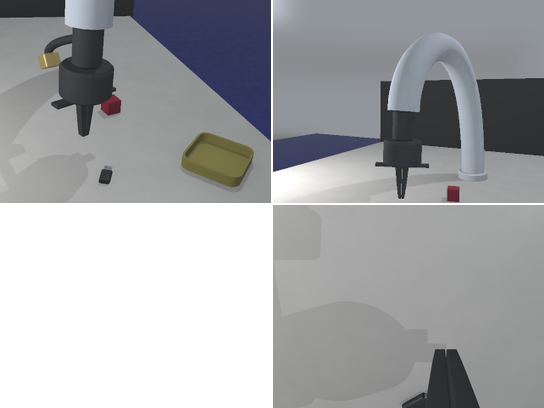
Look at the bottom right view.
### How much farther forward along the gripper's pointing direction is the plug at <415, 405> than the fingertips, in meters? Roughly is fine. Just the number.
0.02

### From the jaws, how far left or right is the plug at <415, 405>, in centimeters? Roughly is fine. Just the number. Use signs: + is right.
-2

